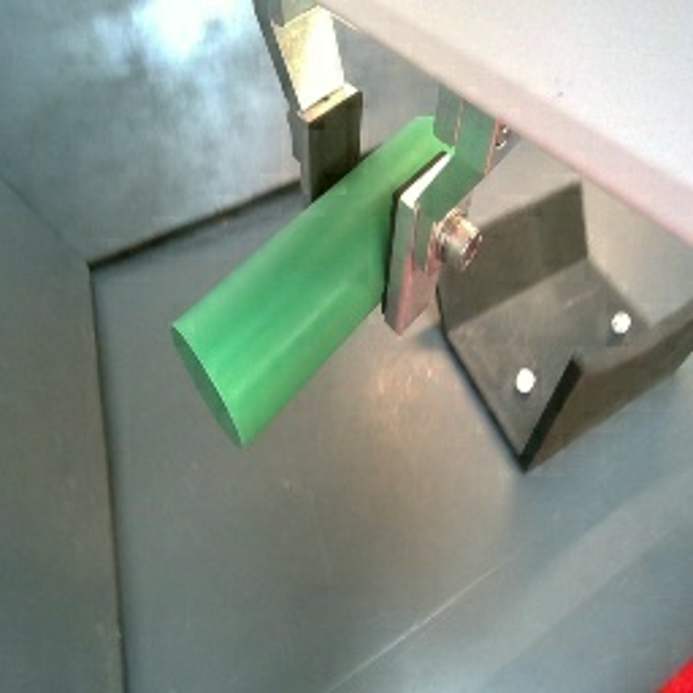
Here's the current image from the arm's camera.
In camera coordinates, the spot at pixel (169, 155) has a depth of 309 millimetres.
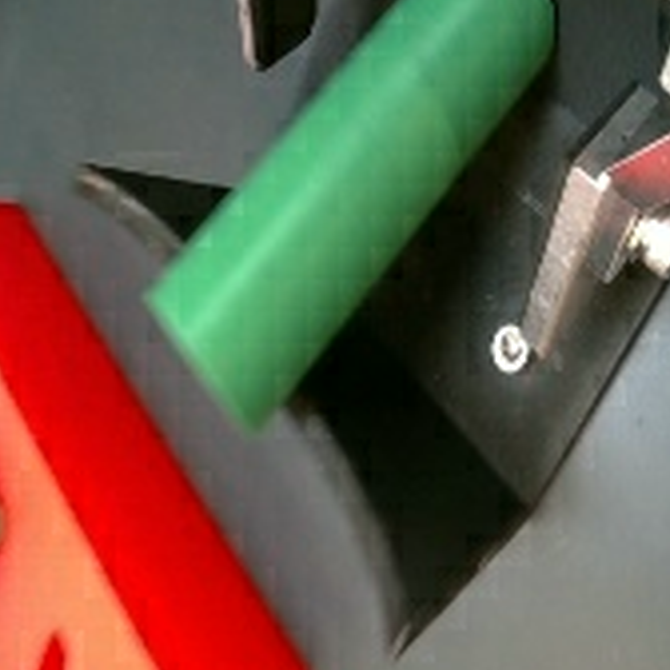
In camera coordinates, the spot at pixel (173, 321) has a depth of 122 millimetres.
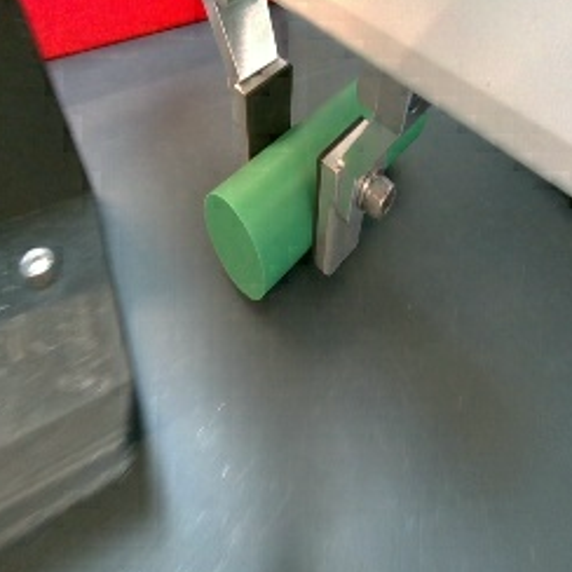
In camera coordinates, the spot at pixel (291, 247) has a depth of 132 millimetres.
